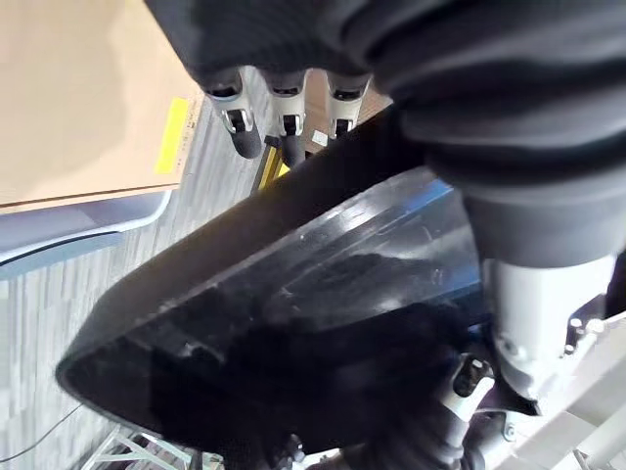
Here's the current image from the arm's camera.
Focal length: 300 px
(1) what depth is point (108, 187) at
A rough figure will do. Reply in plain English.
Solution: 360 millimetres from the camera.
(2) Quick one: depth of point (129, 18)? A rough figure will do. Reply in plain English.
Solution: 297 millimetres.
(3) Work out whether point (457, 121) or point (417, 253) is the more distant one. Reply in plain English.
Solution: Point (417, 253), it's more distant.
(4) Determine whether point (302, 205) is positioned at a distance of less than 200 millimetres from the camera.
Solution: yes
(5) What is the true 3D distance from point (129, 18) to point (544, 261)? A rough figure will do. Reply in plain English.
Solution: roughly 400 millimetres
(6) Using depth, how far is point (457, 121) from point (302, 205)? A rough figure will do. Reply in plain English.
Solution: Looks like 63 millimetres.
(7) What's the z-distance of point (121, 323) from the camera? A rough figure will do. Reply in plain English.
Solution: 124 millimetres, roughly.
